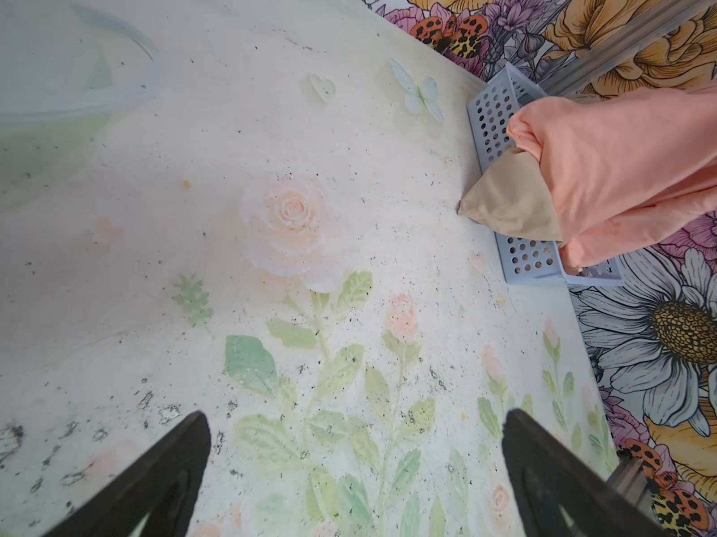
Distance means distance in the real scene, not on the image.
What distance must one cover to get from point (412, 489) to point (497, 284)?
283 mm

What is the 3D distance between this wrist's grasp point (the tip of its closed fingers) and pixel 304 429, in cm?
16.2

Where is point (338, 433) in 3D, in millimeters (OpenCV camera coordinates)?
(-17, 127, 252)

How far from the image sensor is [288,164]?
288mm

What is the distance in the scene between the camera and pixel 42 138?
0.187 metres

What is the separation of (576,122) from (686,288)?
396mm

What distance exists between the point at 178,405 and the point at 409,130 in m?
0.389

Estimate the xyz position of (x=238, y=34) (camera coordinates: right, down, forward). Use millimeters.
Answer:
(-119, -217, 292)

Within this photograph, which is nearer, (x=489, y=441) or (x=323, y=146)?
(x=323, y=146)

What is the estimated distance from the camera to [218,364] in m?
0.213

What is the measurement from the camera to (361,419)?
268 millimetres

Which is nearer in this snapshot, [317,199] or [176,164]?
[176,164]

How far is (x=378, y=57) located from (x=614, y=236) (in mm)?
402

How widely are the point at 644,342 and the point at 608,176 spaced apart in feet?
1.255

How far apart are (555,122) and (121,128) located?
46.4cm

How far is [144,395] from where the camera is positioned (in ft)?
0.610

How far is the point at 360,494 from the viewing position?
251mm

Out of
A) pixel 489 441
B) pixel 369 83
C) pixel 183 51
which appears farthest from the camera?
pixel 369 83

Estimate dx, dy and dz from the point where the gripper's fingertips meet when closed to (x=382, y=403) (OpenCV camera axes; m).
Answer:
(0.023, 0.069, 0.189)

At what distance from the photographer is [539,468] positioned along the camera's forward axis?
80 mm

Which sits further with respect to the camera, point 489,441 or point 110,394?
point 489,441

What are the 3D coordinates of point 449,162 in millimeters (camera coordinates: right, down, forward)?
(137, -152, 455)

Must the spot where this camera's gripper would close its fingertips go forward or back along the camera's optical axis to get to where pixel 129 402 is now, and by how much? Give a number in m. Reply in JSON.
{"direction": "forward", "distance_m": 0.086}

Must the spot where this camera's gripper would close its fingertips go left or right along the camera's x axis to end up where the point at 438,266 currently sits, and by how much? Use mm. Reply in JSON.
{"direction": "right", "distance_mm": 101}

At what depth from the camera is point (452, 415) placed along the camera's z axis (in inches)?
13.09

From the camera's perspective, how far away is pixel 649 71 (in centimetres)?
56.0

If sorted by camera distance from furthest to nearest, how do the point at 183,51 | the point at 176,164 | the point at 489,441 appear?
the point at 489,441
the point at 183,51
the point at 176,164
